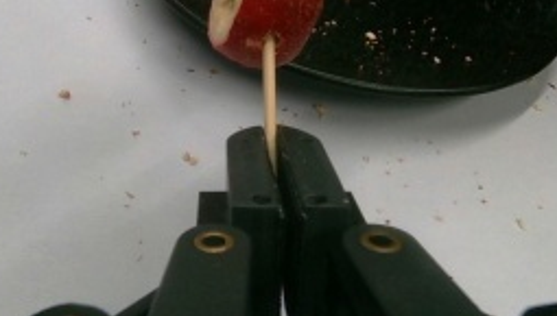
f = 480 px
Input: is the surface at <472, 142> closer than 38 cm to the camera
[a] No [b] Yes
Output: b
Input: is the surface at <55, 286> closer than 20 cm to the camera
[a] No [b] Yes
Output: b
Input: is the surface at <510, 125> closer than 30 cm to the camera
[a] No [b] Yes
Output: b
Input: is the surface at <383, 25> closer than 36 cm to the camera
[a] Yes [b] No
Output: a
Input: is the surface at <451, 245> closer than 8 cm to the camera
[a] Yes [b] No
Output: b
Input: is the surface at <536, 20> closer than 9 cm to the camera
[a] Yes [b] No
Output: b
